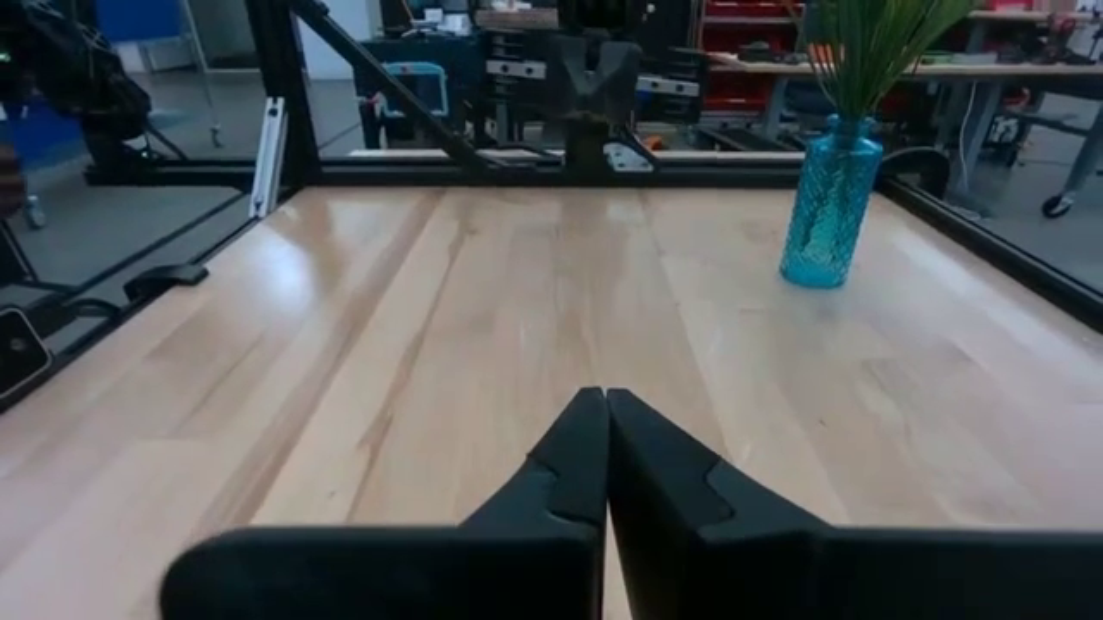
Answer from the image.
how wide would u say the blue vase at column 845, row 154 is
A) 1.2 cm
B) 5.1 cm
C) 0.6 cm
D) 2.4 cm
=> B
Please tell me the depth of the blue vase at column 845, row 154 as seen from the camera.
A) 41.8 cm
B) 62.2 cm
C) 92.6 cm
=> A
